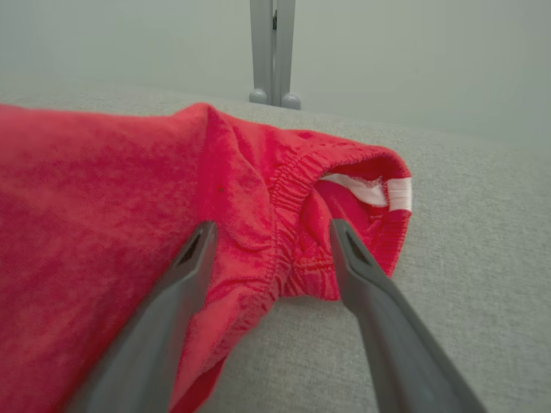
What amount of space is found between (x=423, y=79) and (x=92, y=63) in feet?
2.336

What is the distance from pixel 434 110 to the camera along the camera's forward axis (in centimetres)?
51.9

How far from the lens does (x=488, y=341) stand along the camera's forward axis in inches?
5.43

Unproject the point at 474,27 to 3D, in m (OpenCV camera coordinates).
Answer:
(0.292, -0.263, 0.417)

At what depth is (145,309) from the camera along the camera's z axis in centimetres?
6.7

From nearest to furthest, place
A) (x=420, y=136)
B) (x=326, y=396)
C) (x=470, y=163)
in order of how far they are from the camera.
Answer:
(x=326, y=396) → (x=470, y=163) → (x=420, y=136)

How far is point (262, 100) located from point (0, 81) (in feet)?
1.375

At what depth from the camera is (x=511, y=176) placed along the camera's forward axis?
0.229 meters

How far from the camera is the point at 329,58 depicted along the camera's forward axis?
503 mm

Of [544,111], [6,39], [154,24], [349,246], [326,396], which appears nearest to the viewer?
[349,246]

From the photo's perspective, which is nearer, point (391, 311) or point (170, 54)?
point (391, 311)

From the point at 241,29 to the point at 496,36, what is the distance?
40.2cm

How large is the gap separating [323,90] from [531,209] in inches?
16.59

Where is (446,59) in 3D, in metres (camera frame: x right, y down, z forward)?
(0.272, -0.234, 0.456)

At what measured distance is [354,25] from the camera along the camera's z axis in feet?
1.497

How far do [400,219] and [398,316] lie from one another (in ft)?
0.328

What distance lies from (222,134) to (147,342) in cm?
8.6

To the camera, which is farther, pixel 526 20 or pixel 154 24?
pixel 154 24

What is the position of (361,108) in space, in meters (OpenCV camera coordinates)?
(0.165, -0.188, 0.550)

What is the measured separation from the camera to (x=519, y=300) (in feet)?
0.501

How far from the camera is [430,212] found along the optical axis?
0.633 feet

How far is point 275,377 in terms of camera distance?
0.122 meters

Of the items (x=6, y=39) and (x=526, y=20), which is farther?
(x=6, y=39)
